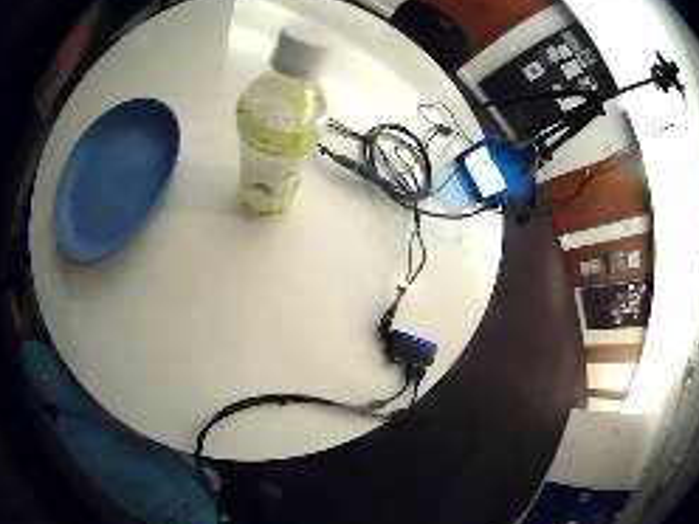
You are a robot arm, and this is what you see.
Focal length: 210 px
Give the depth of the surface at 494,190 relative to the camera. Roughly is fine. 15 inches
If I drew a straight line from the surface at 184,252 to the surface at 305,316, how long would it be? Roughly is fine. 6 inches
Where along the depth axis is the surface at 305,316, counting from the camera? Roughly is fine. 10 inches
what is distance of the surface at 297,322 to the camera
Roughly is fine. 10 inches
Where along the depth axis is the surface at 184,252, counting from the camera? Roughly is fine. 8 inches
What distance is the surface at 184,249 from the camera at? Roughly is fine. 8 inches
